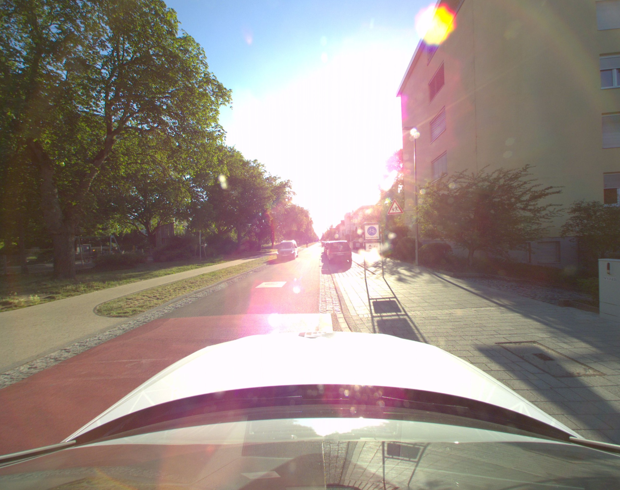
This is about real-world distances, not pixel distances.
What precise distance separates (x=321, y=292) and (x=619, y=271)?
6.07m

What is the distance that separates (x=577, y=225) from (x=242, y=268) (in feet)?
55.3

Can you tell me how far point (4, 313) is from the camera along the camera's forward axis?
5644 mm

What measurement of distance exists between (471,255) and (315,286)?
691 cm

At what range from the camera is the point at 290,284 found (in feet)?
29.1

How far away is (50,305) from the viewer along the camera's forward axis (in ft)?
20.9

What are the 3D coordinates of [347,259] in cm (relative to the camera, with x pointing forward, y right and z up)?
(1703, 245, -117)

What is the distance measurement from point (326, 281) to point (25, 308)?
886 centimetres

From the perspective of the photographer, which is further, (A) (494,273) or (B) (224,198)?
(B) (224,198)

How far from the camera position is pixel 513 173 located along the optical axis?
9.54 m

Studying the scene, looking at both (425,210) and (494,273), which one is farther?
(425,210)

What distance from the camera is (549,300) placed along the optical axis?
5188 millimetres

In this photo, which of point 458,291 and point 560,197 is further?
point 560,197

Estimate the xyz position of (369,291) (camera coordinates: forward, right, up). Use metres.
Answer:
(7.09, 1.68, -1.44)

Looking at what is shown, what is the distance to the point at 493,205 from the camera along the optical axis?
945 centimetres

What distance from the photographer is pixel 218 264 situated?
1841cm

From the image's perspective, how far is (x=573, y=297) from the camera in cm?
479

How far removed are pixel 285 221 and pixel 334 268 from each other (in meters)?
32.4

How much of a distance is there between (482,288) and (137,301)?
997 cm

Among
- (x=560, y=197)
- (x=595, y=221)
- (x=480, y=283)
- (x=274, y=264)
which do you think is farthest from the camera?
(x=274, y=264)

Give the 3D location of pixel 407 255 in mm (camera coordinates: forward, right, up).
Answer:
(14991, 6053, -766)

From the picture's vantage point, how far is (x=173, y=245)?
19586 mm

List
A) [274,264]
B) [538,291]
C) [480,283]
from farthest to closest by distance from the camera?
1. [274,264]
2. [480,283]
3. [538,291]
